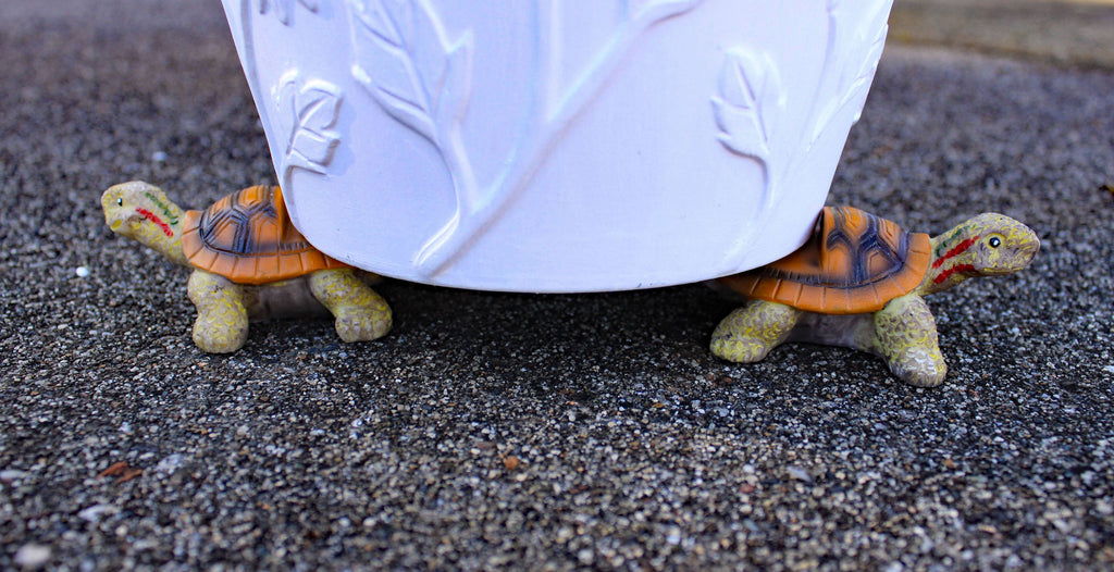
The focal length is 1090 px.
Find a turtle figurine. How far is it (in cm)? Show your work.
Pixel: (868, 289)
Opposite edges: (716, 327), (1039, 245)
Size in pixels = sqrt((1039 - 716)^2 + (327 - 245)^2) = 333 px
Actual size: about 9.5 cm
Depth = focal length * actual size / size in pixels = 1090 * 9.5 / 333 = 31.1 cm
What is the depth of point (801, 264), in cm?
31.2
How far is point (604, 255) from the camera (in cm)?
27.4
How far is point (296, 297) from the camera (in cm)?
32.8
